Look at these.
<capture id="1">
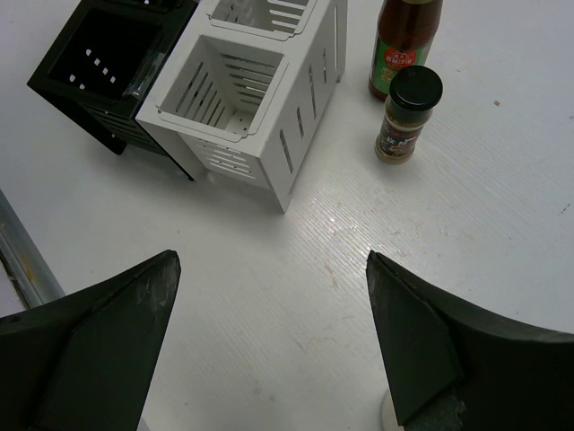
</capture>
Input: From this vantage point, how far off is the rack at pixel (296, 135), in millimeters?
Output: 309 millimetres
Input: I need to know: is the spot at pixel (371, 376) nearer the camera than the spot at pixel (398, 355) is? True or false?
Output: False
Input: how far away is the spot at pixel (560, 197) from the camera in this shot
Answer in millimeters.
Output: 338 millimetres
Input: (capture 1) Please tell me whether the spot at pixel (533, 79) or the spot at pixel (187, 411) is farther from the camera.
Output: The spot at pixel (533, 79)
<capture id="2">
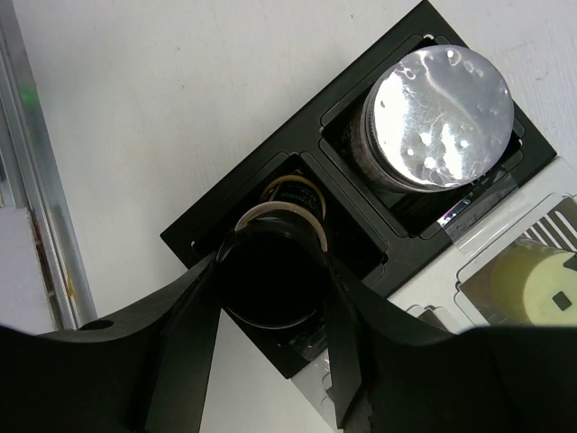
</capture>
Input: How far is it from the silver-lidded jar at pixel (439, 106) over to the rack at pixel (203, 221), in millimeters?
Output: 126 millimetres
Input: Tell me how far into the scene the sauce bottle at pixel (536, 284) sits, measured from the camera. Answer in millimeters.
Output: 182 millimetres
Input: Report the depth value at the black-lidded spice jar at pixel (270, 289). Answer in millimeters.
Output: 134 millimetres
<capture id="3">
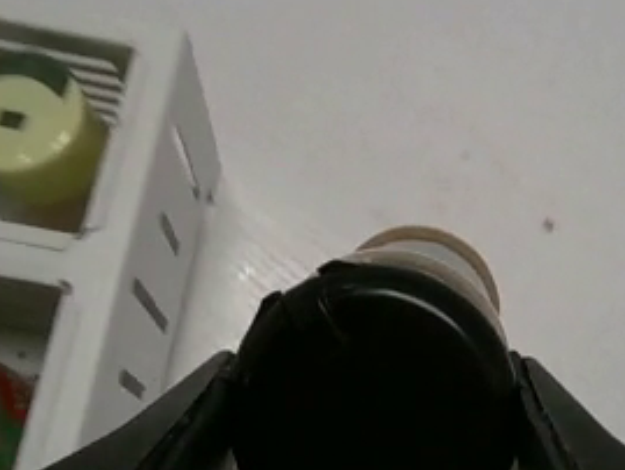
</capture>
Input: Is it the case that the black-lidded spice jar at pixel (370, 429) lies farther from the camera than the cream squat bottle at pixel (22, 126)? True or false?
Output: False
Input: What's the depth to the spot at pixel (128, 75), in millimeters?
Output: 338 millimetres
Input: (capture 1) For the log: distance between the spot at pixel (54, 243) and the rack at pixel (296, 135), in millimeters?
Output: 300 millimetres
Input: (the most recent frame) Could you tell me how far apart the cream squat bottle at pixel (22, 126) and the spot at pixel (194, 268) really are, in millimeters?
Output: 141 millimetres
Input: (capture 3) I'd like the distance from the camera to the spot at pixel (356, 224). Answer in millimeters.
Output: 459 millimetres
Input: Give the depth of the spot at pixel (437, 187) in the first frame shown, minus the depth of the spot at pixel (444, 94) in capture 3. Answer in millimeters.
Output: -127 millimetres
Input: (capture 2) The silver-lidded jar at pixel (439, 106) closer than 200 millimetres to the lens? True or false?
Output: True
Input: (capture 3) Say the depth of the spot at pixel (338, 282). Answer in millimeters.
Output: 135 millimetres
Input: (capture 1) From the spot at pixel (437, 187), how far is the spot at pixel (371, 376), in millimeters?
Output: 195 millimetres
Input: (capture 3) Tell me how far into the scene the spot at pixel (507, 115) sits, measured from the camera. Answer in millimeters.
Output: 480 millimetres
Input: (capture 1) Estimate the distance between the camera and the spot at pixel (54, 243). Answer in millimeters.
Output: 391 millimetres
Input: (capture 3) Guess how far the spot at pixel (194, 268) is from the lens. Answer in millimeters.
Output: 452 millimetres
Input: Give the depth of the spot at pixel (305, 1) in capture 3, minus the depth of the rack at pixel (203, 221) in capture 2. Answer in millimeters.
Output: 309 millimetres
